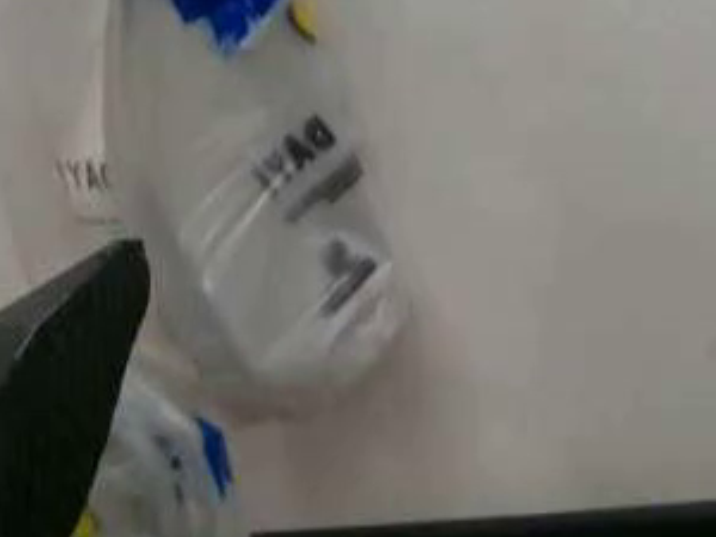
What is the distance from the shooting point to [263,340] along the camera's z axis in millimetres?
497

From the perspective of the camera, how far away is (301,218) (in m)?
0.500

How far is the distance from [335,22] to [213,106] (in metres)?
0.088

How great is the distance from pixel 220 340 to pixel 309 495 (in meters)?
0.176

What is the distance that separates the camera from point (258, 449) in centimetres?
61.2

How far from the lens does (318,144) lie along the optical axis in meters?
0.496

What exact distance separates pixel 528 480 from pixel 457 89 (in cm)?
23.9

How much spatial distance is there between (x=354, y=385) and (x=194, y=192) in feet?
0.478

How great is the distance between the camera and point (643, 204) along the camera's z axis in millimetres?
499

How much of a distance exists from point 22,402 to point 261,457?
0.537m

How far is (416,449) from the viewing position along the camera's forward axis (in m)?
0.594

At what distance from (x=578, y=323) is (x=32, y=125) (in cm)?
38.5

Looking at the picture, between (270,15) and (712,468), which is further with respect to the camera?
(712,468)

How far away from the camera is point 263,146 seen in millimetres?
483

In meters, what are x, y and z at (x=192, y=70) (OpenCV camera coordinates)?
(-0.094, -0.084, 0.441)

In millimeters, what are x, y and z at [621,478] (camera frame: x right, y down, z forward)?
(199, 119, 578)

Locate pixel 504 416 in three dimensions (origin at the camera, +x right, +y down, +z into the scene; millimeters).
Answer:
(109, 82, 572)

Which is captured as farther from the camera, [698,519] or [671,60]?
[698,519]

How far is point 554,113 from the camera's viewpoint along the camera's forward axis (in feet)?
1.597

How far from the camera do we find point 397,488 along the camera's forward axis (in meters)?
0.610
